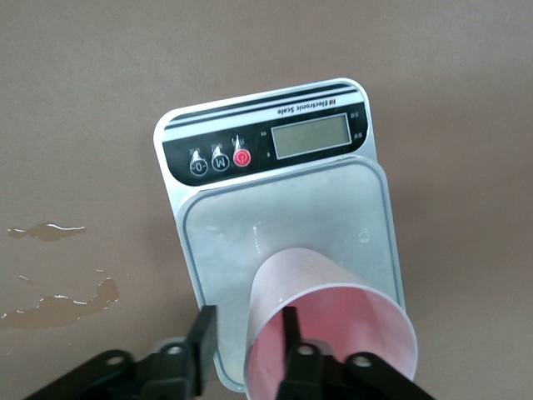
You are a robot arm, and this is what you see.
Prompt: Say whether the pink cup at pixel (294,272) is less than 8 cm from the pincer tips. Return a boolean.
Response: true

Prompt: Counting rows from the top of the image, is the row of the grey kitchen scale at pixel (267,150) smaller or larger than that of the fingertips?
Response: smaller

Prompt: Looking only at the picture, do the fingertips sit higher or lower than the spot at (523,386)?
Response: higher

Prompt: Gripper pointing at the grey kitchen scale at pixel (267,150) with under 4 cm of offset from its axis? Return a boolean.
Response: false

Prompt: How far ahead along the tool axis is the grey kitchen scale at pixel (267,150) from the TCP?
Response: 6.6 cm

